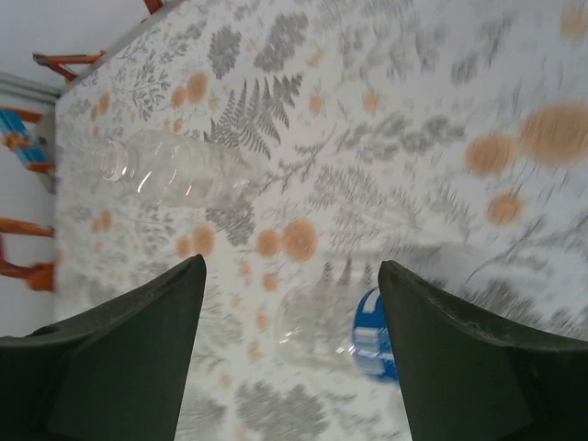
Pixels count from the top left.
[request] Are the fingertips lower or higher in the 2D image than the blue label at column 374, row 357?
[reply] The fingertips are higher in the 2D image.
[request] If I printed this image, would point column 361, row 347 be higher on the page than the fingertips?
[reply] No.
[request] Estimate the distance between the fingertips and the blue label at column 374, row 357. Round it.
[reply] The gap from the gripper tips to the blue label at column 374, row 357 is around 0.12 meters.
